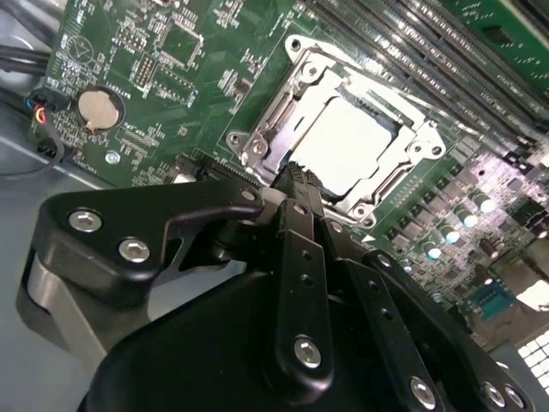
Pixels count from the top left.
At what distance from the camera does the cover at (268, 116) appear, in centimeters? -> 17.1 centimeters.
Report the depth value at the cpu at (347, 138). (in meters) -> 0.173 meters.
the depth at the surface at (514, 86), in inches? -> 6.5 inches.
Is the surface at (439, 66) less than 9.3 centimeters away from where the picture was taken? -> Nope.
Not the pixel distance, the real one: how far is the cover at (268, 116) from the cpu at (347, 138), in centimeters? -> 4.2 centimeters.
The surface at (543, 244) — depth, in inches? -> 8.1 inches.
